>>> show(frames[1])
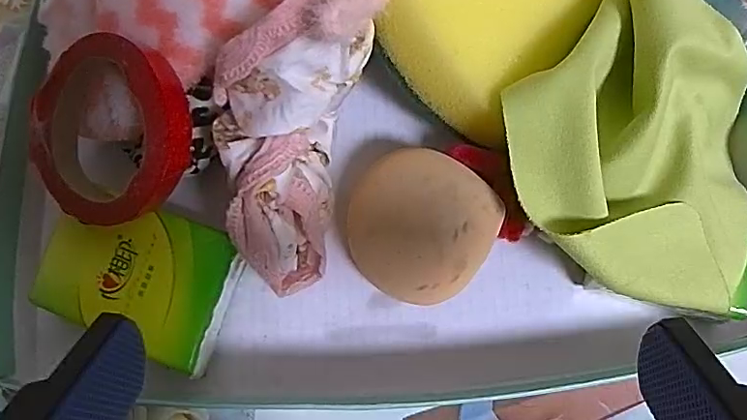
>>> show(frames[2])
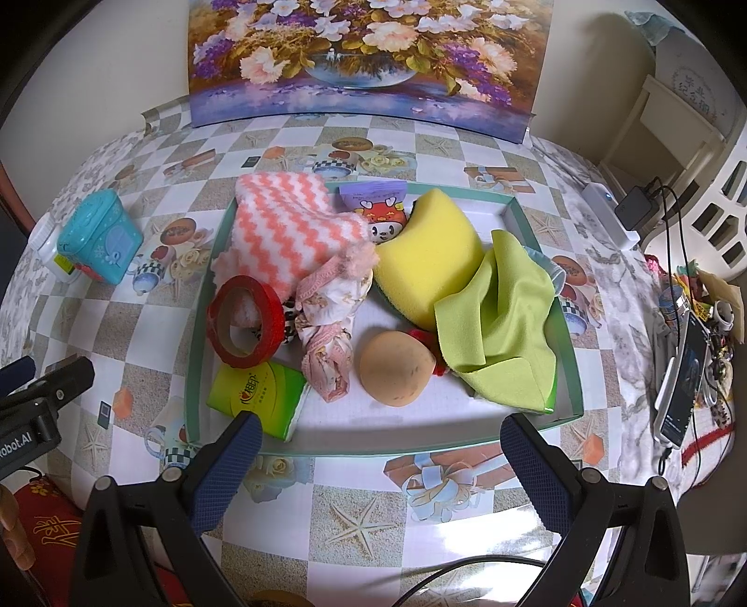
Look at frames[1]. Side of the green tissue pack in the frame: left.
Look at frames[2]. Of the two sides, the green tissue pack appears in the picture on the left.
